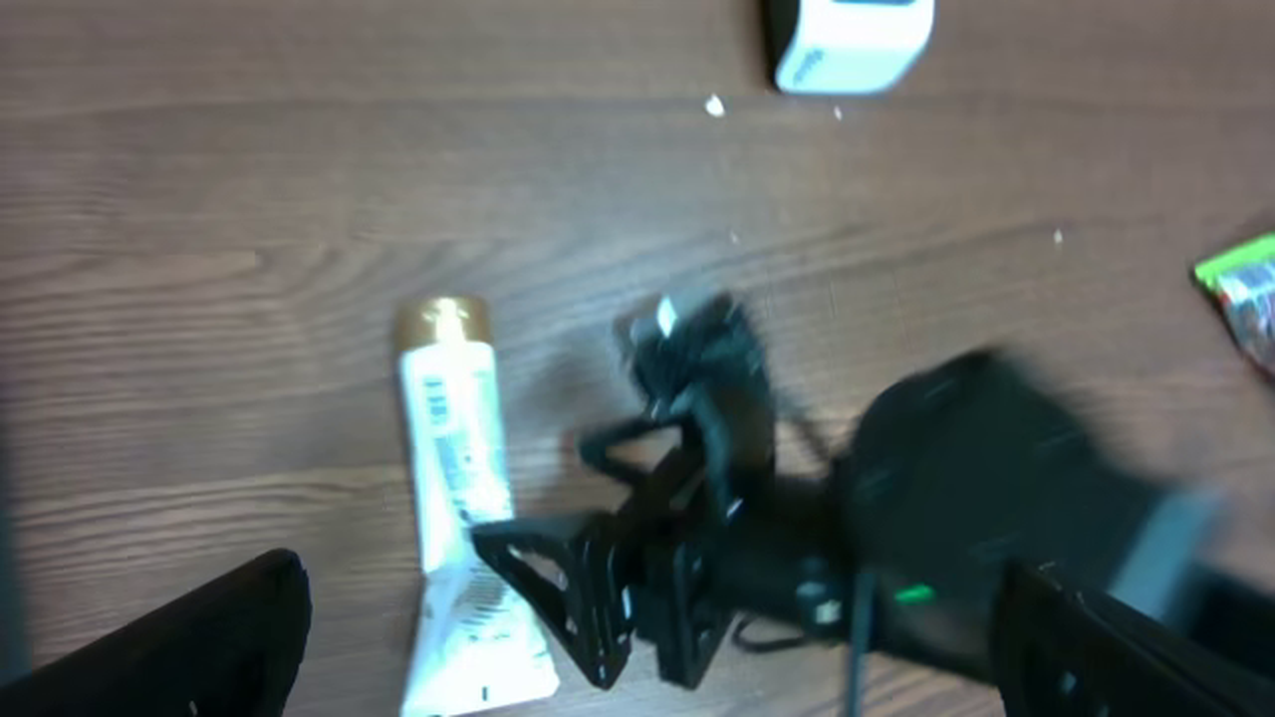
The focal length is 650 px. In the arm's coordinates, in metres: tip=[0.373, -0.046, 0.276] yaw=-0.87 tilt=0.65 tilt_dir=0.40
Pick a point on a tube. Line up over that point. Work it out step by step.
Tube: at (481, 656)
Spot straight below the gripper: (529, 496)
Error right in the image ≈ -0.023 m
Error up in the image ≈ -0.074 m
Image right, in the arm's axes = (cos(yaw), sin(yaw)) = (cos(-0.87), sin(-0.87)) = (0.645, -0.764)
Image up, in the arm's axes = (-sin(yaw), cos(yaw)) = (0.764, 0.645)
Move = error right × image right + error up × image up = -0.023 × (0.645, -0.764) + (-0.074) × (0.764, 0.645) = (-0.071, -0.030) m
Target = tip + move = (0.373, -0.046) + (-0.071, -0.030) = (0.302, -0.076) m
Length of the move = √((-0.071)² + (-0.030)²) = 0.077 m
Lined up before moving (within 0.02 m)? 0.077 ≥ 0.02, so no
